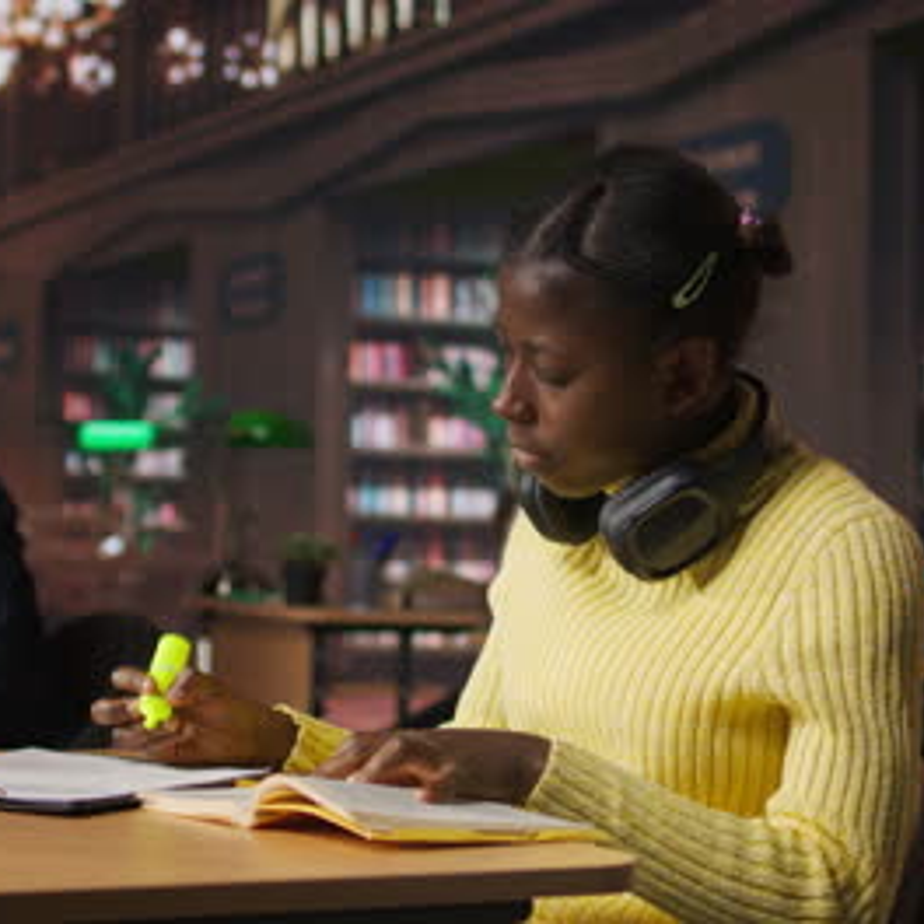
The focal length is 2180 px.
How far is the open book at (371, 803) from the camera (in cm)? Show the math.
Edge pixels: (162, 791), (598, 841)
Physical size ≈ 30.9 cm
Size in the image = √((598 - 162)² + (841 - 791)²) = 439 px
Distance = focal length · physical size / size in the image = 2180 · 30.9 / 439 = 153.4 cm
